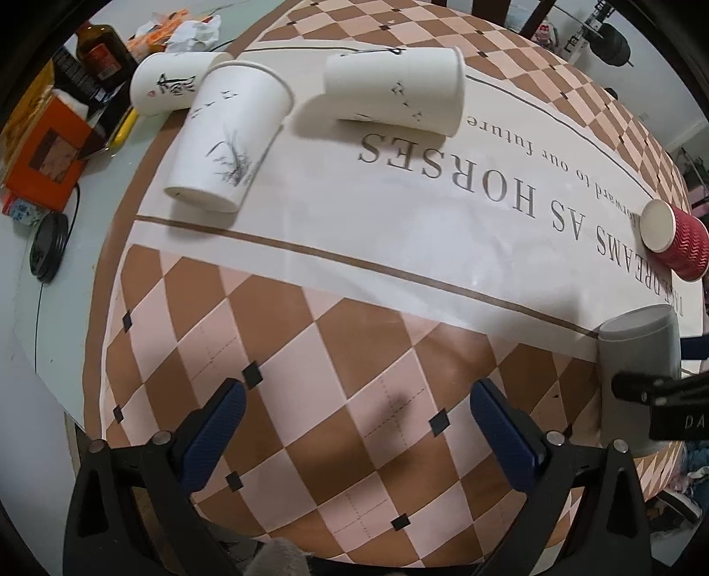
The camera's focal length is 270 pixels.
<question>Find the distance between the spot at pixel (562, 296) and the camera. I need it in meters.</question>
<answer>~0.171 meters.</answer>
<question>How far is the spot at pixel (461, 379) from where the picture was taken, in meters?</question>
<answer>~0.164 meters.</answer>
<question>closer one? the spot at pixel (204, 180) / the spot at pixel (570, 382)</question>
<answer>The spot at pixel (204, 180).</answer>
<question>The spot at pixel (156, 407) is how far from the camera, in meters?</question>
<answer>~0.158 meters.</answer>
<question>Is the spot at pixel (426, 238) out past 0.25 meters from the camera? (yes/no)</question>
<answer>No.</answer>
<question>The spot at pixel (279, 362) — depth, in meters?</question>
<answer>~0.165 meters.</answer>
